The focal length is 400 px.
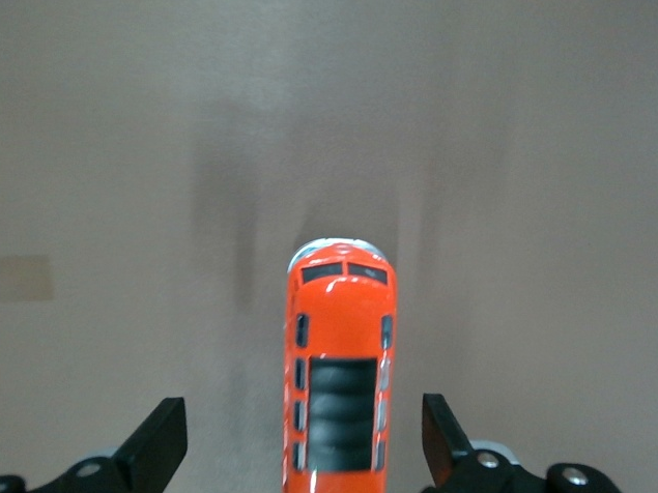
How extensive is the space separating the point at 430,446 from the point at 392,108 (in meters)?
0.151

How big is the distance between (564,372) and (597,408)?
0.102 feet

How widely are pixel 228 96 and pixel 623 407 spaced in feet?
0.898

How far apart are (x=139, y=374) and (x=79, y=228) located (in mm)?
78

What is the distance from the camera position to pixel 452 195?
0.206 meters

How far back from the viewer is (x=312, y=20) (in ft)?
0.632

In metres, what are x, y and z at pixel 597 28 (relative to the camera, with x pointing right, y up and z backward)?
(0.136, 0.111, -0.203)

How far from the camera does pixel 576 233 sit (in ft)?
0.699

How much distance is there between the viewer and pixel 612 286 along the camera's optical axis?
0.218 meters

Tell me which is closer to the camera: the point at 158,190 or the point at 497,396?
the point at 158,190

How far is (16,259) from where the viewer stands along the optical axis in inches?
7.60

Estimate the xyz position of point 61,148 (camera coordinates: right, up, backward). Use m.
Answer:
(-0.126, 0.046, -0.190)

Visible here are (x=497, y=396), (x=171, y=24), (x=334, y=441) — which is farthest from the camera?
(x=497, y=396)

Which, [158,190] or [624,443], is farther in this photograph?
[624,443]

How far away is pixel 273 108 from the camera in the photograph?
19.5 cm

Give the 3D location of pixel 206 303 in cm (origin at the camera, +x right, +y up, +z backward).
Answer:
(-6.1, -2.9, -20.2)

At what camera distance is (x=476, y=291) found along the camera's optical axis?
0.695 ft

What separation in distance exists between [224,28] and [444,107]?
0.113 m

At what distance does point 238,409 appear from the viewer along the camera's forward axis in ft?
0.684

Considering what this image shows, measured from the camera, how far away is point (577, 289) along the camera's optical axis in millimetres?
216

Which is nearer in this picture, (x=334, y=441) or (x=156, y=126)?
(x=334, y=441)

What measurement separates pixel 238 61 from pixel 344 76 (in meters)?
0.051

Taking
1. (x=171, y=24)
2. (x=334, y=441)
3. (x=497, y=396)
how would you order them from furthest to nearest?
(x=497, y=396), (x=171, y=24), (x=334, y=441)
